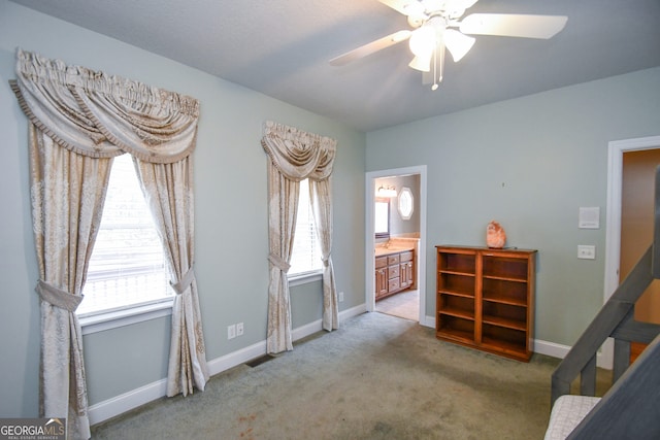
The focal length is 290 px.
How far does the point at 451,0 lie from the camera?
136cm

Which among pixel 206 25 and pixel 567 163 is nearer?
pixel 206 25

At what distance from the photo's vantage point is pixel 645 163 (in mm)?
3227

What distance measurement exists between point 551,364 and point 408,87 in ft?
9.74

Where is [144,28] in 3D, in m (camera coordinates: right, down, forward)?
(-1.23, -1.27, 1.93)

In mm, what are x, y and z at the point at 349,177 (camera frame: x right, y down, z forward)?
(266, -589, 4055)

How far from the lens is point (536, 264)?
3.01 meters

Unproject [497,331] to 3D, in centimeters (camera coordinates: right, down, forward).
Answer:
(185, 123, 322)

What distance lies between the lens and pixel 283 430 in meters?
1.94

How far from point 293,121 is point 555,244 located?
302 centimetres

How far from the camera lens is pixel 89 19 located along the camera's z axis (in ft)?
6.06

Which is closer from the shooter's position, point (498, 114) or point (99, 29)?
point (99, 29)

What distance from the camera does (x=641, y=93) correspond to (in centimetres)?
250

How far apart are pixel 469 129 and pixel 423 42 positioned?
7.34 ft

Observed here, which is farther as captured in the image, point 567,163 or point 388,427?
point 567,163

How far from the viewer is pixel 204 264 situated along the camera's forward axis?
2.55 m

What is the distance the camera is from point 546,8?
1.72 meters

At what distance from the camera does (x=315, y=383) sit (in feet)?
8.13

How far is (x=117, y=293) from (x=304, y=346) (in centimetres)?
185

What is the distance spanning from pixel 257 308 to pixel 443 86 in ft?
9.33

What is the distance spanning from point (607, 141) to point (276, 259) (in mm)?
3310
